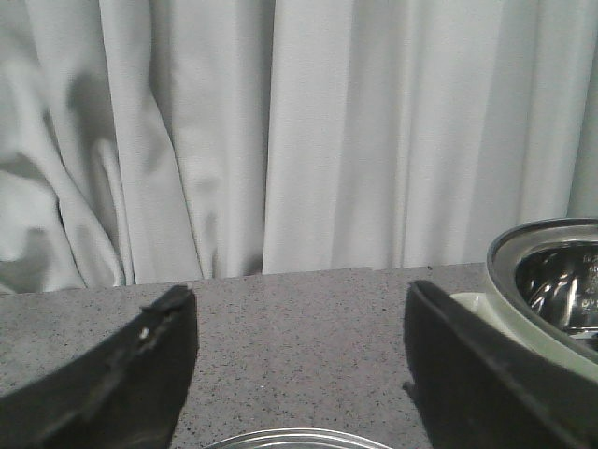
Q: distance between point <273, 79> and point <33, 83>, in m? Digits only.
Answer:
0.269
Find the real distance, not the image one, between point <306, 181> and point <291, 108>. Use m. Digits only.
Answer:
0.088
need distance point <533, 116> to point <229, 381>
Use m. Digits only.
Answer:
0.462
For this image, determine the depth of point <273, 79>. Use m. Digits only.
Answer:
0.503
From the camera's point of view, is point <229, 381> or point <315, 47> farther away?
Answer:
point <315, 47>
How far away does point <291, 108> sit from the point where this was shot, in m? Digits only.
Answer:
0.505
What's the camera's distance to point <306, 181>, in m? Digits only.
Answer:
0.538
